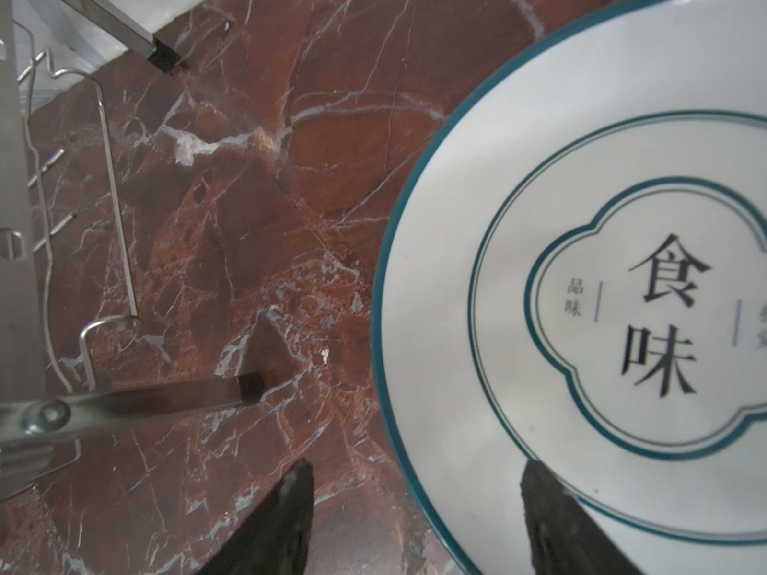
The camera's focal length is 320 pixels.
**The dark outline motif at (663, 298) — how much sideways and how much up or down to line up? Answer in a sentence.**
Move the gripper 8.8 centimeters to the right and 3.5 centimeters up.

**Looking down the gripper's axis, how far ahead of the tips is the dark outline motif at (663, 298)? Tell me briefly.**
Close to 3.6 centimeters.

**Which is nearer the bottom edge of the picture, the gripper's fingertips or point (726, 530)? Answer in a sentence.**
Point (726, 530) is closer to the bottom edge than the gripper's fingertips.

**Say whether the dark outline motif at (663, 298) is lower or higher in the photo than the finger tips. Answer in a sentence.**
In the photo, the dark outline motif at (663, 298) appears higher than the finger tips.

